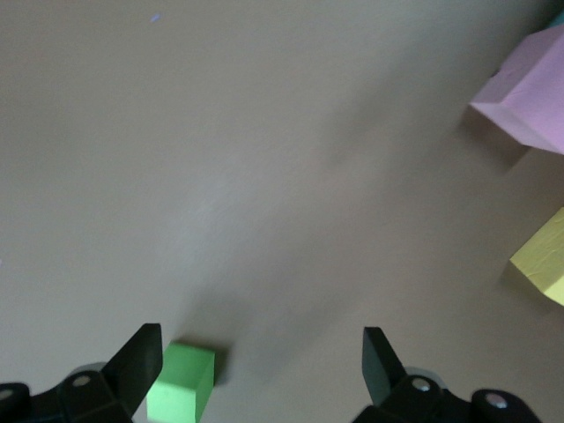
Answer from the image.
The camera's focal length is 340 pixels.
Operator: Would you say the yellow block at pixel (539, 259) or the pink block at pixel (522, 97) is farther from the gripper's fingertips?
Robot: the yellow block
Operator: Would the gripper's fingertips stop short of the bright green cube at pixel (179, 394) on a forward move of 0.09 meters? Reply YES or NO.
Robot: YES
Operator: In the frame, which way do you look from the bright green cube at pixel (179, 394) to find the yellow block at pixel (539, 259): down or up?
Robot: up
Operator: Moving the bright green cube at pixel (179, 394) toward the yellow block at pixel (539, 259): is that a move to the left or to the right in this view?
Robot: right
